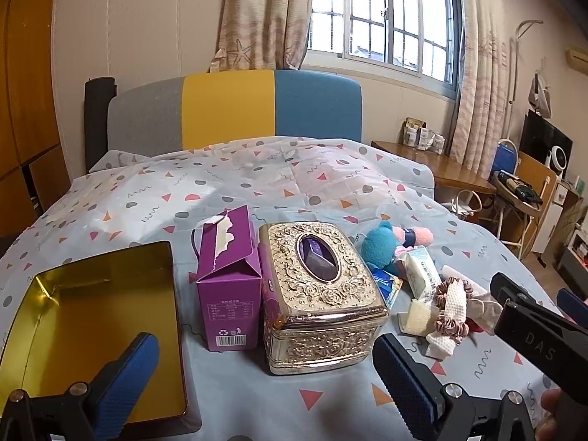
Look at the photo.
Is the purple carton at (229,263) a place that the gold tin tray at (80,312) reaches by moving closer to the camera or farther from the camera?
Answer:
closer
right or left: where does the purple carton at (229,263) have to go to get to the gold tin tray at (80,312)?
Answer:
left
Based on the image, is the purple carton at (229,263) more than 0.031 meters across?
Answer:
yes
